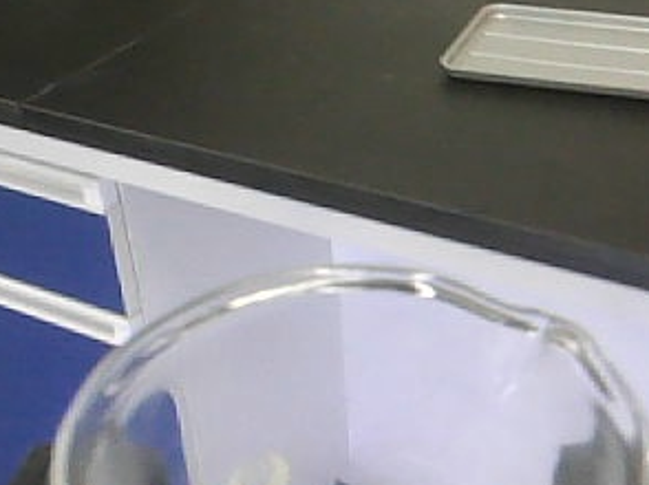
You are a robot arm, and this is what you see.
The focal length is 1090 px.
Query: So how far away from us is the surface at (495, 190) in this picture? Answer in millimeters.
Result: ~727 millimeters
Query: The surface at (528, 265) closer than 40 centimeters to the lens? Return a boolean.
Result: false
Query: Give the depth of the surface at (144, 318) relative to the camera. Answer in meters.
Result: ~0.990 meters
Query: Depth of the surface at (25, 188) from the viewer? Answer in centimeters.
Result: ~94.9 centimeters
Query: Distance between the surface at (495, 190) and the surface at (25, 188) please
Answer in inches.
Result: ~17.0 inches
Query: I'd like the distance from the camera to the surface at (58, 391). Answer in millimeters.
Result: ~1114 millimeters
